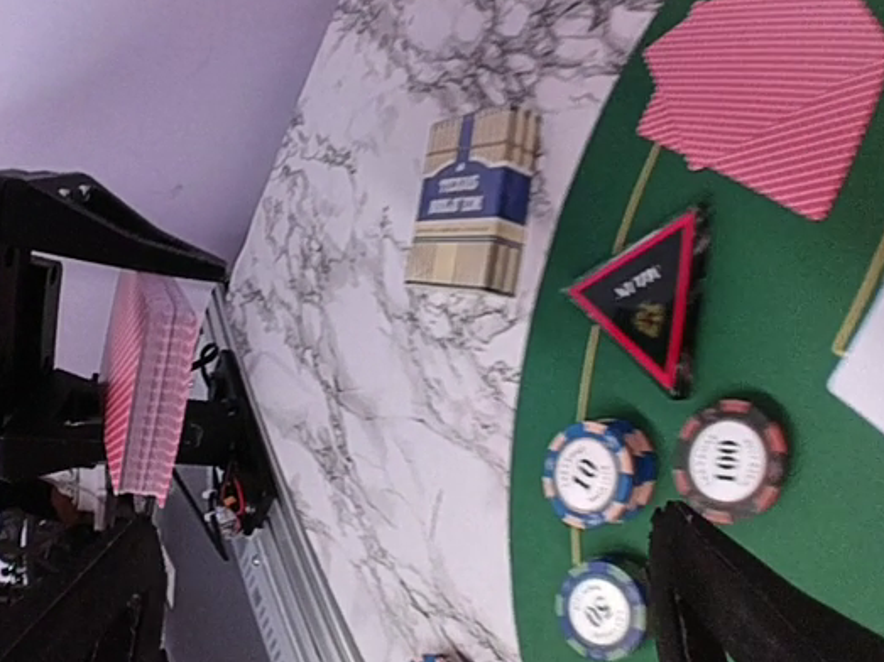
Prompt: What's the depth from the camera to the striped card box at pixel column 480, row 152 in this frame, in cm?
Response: 27.6 centimeters from the camera.

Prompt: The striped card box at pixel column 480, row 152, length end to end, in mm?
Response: About 87 millimeters, I think.

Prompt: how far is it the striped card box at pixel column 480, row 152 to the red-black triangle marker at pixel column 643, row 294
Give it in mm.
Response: Straight line: 114 millimeters.

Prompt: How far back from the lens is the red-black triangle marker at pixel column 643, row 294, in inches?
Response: I'd say 7.6 inches.

